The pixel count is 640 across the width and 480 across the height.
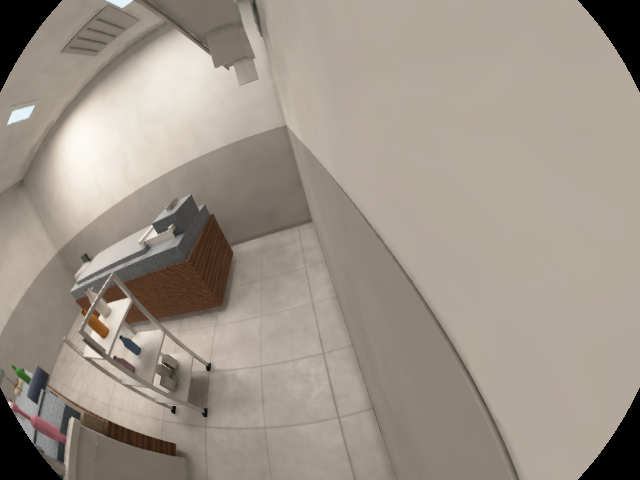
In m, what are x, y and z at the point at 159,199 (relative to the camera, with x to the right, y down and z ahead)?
(-1.982, -0.500, 2.068)

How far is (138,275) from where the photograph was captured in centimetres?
137.6

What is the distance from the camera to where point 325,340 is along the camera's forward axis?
1.34 meters

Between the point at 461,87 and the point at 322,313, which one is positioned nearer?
the point at 461,87

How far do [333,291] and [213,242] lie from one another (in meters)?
1.23

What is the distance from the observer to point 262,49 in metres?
1.46

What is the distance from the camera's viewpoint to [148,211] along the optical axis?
82.79 inches

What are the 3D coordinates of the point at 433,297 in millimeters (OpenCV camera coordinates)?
(57, 29, 94)

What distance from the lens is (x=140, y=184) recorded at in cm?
189.8

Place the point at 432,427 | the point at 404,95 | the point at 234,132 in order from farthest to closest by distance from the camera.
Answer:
the point at 234,132
the point at 432,427
the point at 404,95

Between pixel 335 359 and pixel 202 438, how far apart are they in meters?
1.10

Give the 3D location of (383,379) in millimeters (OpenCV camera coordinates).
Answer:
(110, 243, 303)

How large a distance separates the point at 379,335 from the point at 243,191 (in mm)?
2337

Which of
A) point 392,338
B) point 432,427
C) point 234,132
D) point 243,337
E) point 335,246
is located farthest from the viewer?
point 234,132

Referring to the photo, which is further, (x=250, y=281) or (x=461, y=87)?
(x=250, y=281)

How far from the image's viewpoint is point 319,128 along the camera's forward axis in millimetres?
266

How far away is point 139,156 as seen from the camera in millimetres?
1722

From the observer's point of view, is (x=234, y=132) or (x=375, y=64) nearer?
(x=375, y=64)

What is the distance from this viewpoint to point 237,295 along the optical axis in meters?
1.87

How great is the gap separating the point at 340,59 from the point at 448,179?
112 millimetres

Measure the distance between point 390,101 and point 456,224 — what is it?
0.196ft

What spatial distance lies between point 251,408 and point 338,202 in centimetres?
139.8

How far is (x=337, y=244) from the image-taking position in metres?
0.47
